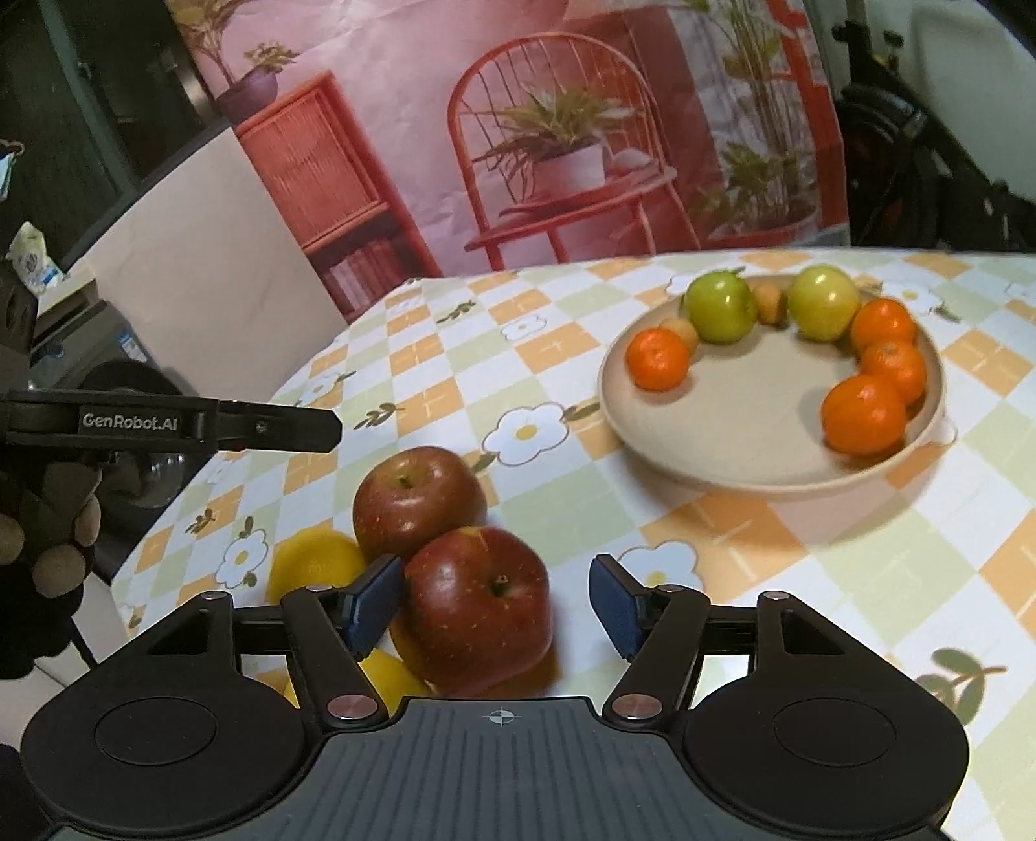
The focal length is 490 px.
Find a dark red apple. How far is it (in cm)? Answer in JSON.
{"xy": [472, 623], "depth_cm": 15.2}
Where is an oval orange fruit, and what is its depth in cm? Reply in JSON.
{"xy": [865, 410], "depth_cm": 16.3}
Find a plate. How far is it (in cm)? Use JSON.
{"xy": [739, 427], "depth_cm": 22.4}
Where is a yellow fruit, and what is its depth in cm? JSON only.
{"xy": [315, 556], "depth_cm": 20.6}
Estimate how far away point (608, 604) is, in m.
0.113
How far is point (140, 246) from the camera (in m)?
0.948
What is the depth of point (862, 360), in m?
0.190
